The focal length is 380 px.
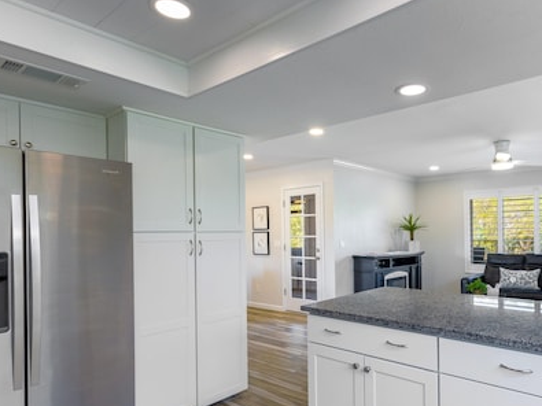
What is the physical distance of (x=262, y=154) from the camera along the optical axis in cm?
535

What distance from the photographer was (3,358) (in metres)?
2.02

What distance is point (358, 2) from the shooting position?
4.97 ft

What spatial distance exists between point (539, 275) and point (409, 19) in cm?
535

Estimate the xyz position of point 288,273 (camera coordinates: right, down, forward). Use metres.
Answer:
(0.34, 1.20, 6.29)

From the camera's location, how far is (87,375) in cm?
222

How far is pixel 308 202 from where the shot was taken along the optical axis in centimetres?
613

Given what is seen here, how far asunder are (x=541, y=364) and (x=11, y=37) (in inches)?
99.2

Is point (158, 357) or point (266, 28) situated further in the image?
point (158, 357)

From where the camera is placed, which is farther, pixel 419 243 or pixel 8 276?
pixel 419 243

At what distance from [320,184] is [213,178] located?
311cm

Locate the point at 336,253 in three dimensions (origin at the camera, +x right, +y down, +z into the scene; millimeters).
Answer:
(1049, 785, 5734)

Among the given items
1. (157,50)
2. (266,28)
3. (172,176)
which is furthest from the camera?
(172,176)

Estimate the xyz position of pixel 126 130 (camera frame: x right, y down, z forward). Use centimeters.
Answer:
(-89, -45, 266)

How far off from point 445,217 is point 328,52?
19.5ft

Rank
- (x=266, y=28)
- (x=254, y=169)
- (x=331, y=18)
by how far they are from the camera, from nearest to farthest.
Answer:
(x=331, y=18) < (x=266, y=28) < (x=254, y=169)

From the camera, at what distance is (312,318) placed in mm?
2018

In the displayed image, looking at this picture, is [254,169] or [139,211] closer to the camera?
[139,211]

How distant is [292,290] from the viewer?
622cm

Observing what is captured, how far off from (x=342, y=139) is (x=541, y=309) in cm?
306

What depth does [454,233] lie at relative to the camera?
21.6 feet

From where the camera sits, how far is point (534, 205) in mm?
5639

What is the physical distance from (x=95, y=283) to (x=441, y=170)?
5769 millimetres
